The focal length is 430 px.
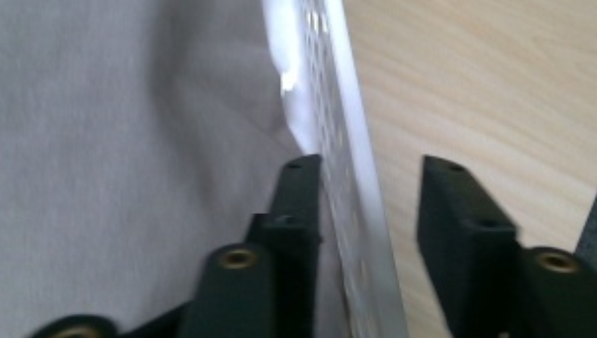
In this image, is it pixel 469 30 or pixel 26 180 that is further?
pixel 469 30

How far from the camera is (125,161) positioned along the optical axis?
176 mm

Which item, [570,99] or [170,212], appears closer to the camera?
[170,212]

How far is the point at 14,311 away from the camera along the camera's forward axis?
169mm

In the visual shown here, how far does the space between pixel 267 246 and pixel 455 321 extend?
0.037m

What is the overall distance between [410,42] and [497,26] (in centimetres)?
5.0

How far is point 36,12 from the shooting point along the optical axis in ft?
0.610

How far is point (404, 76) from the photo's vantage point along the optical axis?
21.2 centimetres

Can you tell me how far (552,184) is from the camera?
0.632 ft

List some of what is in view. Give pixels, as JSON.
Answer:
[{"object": "thin wall", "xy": [344, 149]}]

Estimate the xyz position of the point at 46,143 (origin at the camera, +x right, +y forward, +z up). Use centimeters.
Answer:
(-10.1, 18.0, 1.1)

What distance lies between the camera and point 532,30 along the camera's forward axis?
8.72 inches

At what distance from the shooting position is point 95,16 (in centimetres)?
18.7

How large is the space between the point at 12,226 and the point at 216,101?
0.094 meters

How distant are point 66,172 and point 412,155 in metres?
0.147

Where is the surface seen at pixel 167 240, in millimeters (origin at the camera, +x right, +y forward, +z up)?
(-51, 171, -28)

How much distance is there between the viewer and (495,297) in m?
0.074
